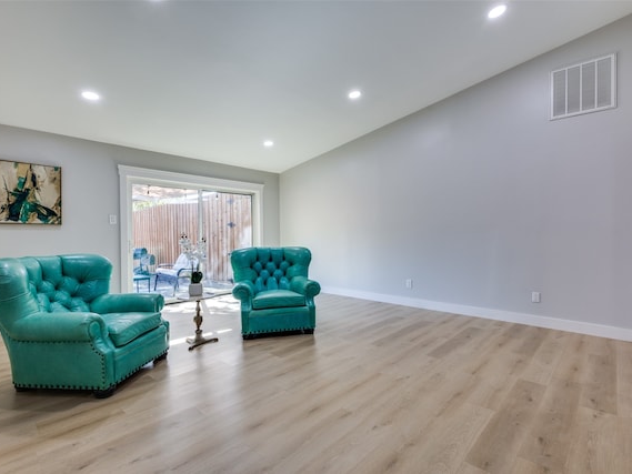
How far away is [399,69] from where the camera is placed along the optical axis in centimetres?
357

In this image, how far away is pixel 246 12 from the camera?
8.38 feet

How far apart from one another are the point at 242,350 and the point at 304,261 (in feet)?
4.63

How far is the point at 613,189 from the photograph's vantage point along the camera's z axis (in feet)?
10.8

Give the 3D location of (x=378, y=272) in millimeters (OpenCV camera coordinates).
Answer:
(1067, 607, 5287)

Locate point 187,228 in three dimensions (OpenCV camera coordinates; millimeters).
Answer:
(-2355, -163, 5736)

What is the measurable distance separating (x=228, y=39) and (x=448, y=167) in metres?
3.26

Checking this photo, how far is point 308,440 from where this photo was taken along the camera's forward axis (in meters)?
1.76

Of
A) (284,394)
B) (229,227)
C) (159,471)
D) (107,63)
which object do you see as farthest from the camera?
(229,227)

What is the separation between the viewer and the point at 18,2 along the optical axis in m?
2.23

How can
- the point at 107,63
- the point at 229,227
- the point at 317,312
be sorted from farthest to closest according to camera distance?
the point at 229,227
the point at 317,312
the point at 107,63

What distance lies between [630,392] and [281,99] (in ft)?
14.0

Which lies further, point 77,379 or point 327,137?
point 327,137

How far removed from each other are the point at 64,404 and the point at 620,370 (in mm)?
4295

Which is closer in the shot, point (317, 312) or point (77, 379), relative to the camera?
point (77, 379)

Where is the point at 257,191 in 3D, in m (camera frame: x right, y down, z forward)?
(-1.22, -0.95, 6.50)

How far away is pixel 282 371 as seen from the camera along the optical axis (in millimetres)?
2646

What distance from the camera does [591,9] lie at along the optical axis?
3.03m

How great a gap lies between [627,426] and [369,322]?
2513mm

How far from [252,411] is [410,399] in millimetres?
1086

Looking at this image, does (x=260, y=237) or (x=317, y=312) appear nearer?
(x=317, y=312)

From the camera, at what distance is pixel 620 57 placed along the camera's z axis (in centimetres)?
324

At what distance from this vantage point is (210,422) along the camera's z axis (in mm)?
1939
